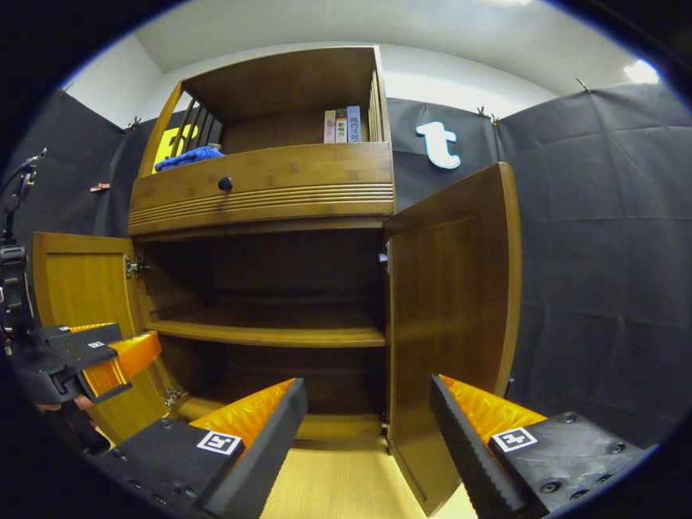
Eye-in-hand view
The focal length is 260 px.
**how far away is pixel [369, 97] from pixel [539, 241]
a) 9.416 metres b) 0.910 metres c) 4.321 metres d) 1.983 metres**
b

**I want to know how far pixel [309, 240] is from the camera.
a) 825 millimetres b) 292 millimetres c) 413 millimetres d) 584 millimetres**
a

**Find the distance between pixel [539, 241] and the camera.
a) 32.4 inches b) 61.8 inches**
a

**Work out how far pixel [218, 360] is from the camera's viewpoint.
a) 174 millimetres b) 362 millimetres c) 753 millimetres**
c

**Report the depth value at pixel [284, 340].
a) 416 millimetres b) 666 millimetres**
a

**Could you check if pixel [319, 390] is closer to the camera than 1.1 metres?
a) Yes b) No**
a

